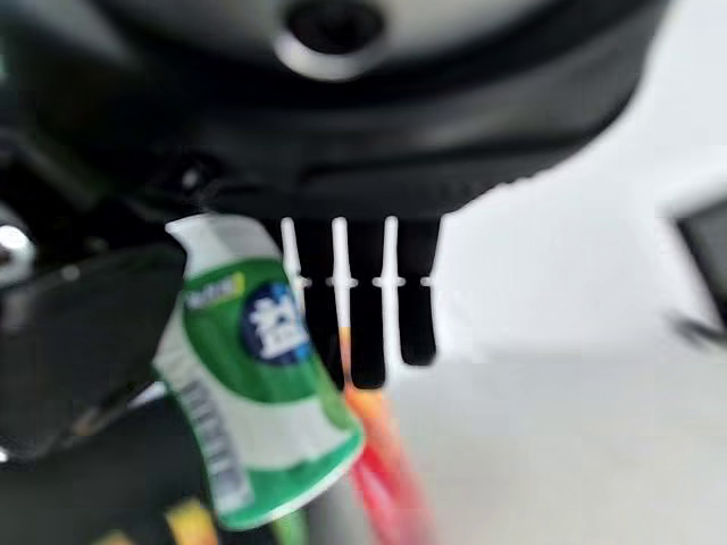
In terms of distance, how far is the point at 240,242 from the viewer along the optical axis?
9.3 centimetres

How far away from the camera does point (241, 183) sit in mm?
65

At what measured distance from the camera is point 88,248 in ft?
0.206

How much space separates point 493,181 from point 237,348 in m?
0.070

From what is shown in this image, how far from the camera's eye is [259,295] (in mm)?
89

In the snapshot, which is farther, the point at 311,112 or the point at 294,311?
the point at 294,311

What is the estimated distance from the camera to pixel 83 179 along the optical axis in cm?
6.1

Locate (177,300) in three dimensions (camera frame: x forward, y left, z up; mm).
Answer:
(84, 44, -4)

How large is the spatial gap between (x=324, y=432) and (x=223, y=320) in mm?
45

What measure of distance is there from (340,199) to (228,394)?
0.055 metres

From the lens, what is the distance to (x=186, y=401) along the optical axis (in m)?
0.085

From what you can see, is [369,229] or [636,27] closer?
[636,27]

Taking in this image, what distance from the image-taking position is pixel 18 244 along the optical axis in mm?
59

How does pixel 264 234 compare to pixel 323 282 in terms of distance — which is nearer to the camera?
pixel 264 234

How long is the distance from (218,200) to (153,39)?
0.038 m

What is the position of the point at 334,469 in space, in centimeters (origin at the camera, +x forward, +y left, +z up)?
(10.3, 0.8, -5.6)

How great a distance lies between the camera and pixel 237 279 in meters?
0.087

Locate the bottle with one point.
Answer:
[255,365]
